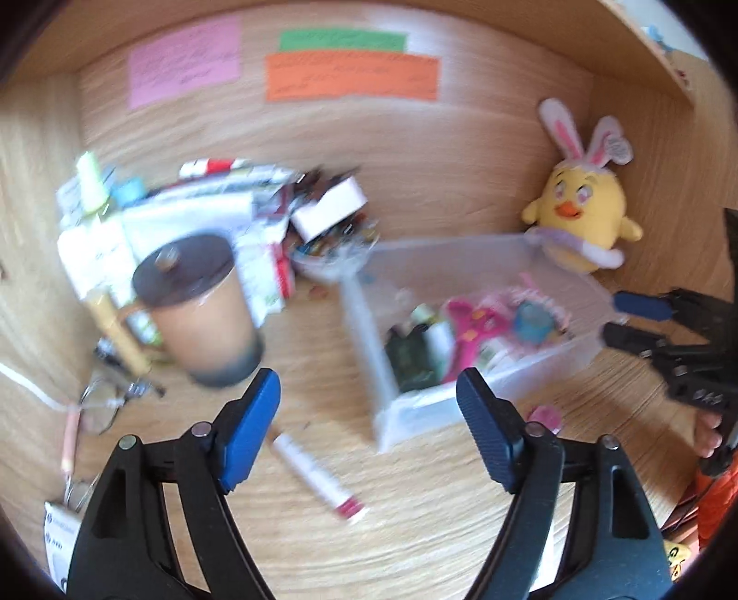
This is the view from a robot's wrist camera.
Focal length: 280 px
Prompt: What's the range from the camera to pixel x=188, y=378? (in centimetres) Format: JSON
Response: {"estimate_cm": 22.6}

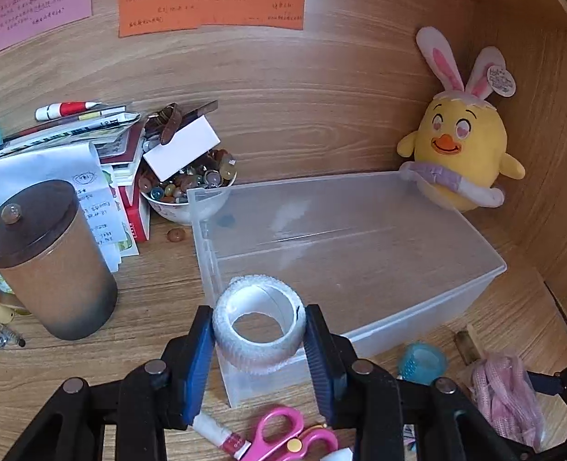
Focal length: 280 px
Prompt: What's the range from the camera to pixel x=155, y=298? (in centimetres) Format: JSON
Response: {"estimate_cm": 23.4}

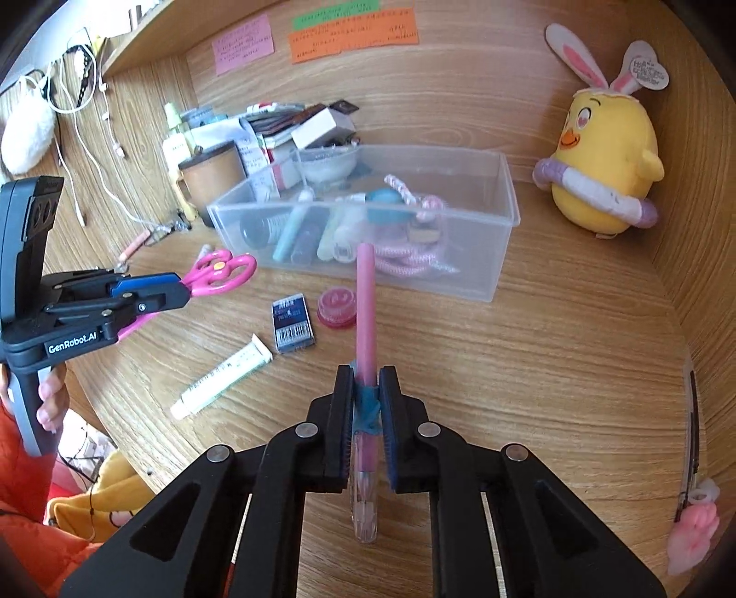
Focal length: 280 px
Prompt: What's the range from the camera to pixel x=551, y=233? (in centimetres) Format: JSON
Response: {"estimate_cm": 25.5}

